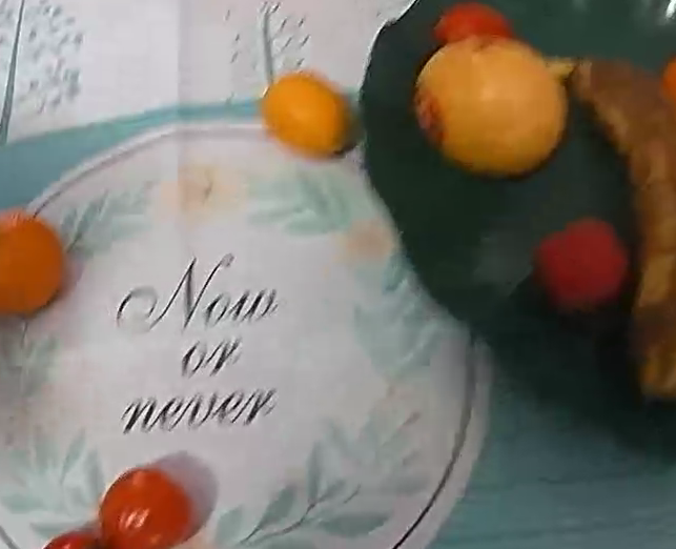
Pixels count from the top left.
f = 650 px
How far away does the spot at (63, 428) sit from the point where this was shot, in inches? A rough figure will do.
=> Roughly 8 inches from the viewpoint.
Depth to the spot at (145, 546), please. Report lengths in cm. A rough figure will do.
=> That's 17 centimeters.
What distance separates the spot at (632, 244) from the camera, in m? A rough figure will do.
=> Around 0.23 meters.
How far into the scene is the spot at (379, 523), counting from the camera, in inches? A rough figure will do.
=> 8 inches from the camera.
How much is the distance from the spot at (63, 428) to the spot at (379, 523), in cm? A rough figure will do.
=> roughly 12 centimeters
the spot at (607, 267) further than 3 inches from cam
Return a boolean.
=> true
